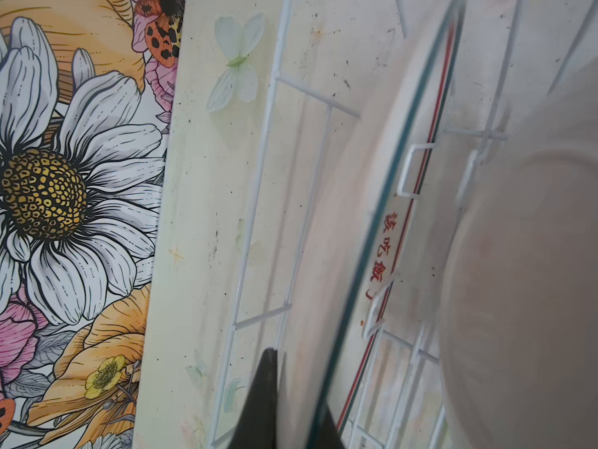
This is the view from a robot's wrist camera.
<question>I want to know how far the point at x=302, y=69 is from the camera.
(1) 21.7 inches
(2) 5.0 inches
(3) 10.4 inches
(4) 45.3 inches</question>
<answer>3</answer>
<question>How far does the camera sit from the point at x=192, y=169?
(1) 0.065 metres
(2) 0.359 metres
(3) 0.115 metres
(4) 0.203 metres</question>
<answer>2</answer>
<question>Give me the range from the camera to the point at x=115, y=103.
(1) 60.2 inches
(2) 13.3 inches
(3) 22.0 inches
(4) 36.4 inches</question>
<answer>2</answer>
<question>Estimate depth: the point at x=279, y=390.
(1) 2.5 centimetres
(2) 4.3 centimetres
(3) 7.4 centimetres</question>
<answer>3</answer>
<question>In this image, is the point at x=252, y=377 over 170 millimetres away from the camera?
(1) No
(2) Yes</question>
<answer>2</answer>
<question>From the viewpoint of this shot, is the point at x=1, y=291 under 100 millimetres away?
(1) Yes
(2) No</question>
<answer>2</answer>
